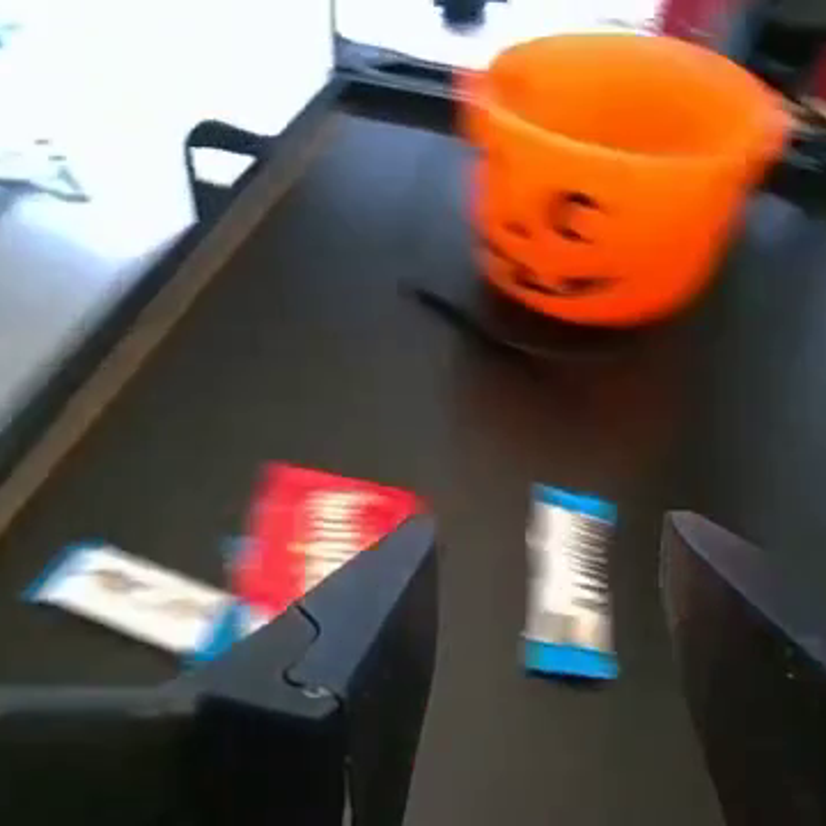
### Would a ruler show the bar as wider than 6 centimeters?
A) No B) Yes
A

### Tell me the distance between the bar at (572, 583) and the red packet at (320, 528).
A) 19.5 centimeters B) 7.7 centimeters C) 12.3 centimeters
C

